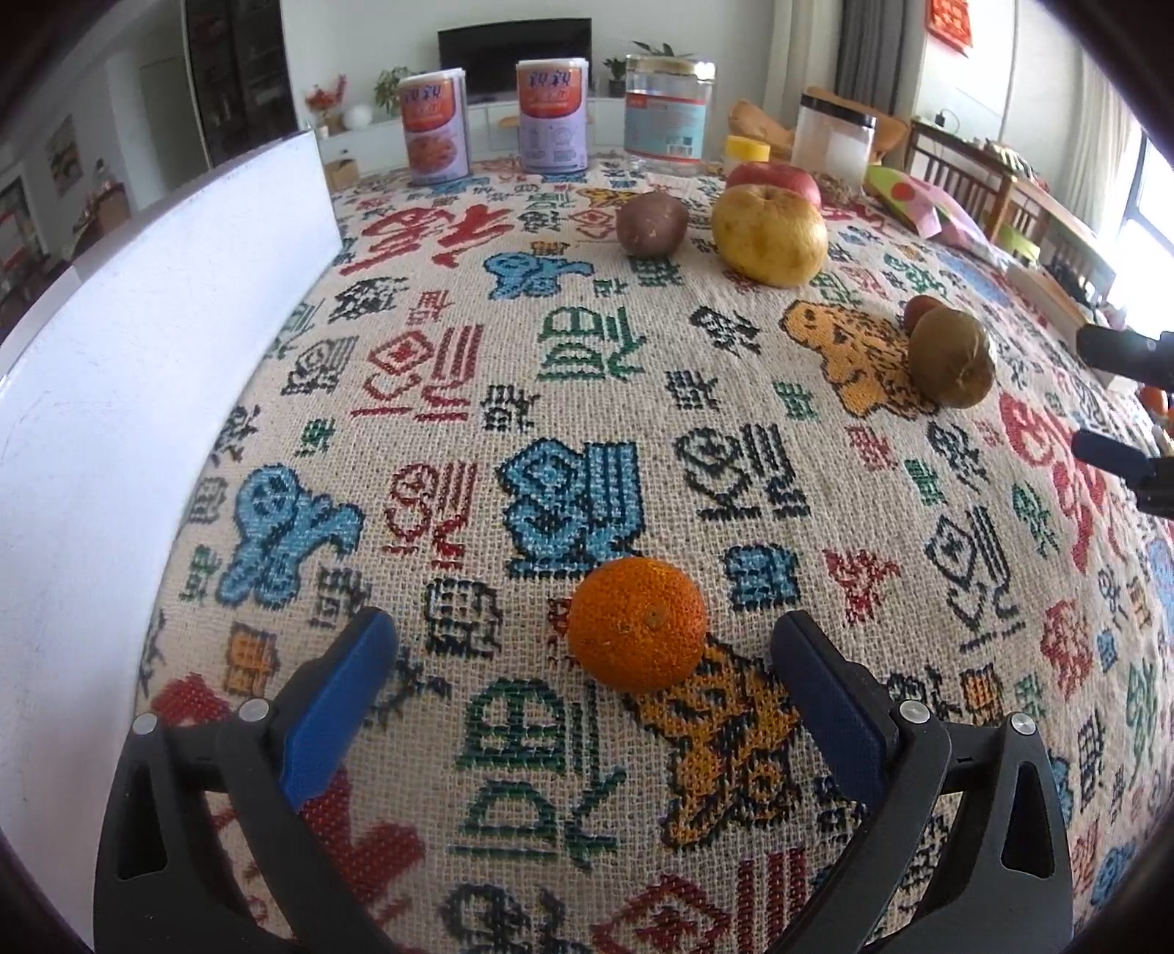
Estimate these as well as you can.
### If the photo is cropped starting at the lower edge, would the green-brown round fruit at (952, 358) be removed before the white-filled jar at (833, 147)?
yes

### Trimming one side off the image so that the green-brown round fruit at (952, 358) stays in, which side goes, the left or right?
left

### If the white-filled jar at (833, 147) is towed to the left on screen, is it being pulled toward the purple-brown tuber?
yes

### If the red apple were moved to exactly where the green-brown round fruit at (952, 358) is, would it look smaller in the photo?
no

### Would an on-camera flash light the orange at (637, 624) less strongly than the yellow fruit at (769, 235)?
no

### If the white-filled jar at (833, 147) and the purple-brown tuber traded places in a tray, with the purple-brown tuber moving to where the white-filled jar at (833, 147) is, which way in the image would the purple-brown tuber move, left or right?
right

